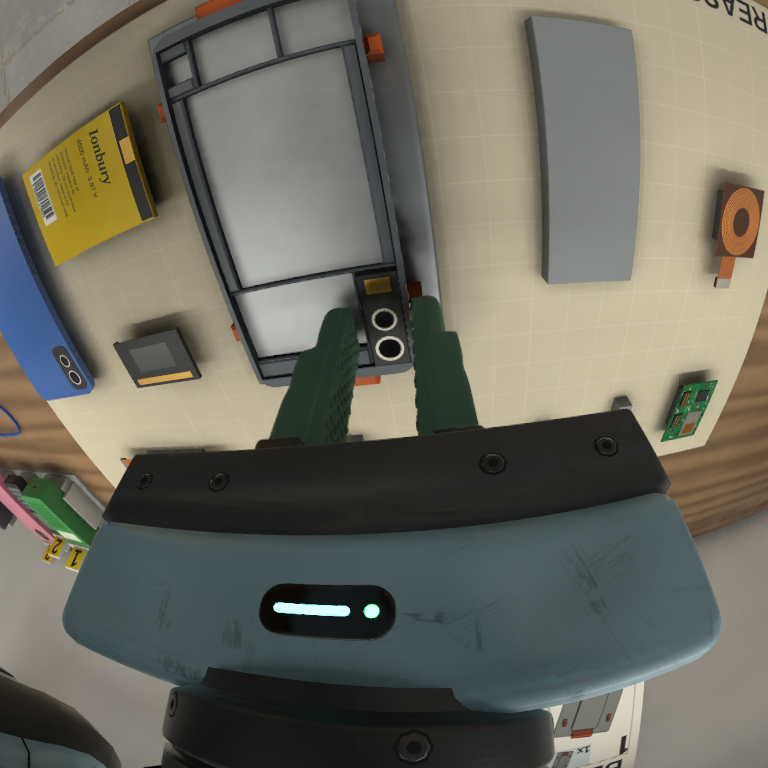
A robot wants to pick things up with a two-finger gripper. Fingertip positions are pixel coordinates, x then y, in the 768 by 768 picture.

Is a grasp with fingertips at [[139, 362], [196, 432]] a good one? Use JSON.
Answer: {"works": false, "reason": "finger_hits_object"}

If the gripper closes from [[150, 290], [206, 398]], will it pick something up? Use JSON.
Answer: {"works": true}

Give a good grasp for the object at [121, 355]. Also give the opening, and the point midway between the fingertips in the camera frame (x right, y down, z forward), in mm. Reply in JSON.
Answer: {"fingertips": [[141, 311], [181, 387]], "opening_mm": 56, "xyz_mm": [-132, -19, 196]}

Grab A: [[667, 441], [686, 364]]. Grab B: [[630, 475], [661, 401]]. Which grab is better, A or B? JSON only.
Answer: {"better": "A", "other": "slips"}

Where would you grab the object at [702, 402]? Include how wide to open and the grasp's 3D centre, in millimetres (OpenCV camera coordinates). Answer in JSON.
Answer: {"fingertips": [[661, 378], [705, 420]], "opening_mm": 82, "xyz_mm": [213, 12, 205]}

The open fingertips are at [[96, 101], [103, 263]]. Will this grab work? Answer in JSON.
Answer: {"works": true}

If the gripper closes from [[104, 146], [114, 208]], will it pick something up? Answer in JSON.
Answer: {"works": false, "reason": "too_narrow"}

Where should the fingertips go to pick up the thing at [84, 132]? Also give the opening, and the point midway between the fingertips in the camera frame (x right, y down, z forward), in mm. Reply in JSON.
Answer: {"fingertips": [[73, 119], [117, 255]], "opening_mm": 82, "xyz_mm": [-149, -100, 132]}

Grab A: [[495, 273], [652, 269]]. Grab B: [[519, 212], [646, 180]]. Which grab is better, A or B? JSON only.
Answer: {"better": "B", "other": "off_balance"}

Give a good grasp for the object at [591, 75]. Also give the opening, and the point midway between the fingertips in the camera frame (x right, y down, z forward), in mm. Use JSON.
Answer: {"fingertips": [[514, 152], [650, 159]], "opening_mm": 69, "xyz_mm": [88, -99, 124]}

